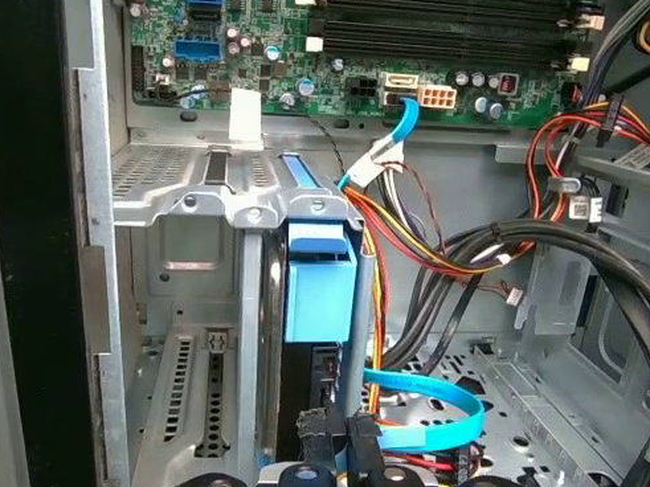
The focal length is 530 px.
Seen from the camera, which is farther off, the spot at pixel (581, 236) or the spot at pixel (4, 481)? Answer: The spot at pixel (4, 481)
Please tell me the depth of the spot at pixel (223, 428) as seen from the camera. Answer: 23.4 centimeters
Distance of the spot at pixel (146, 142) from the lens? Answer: 28.3 centimeters
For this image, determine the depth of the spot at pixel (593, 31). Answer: 27.8 centimeters
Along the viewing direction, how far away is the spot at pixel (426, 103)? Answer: 28.0 centimeters
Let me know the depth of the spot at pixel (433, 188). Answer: 32.4 centimeters
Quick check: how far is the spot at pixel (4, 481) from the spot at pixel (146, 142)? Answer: 25.8 centimeters
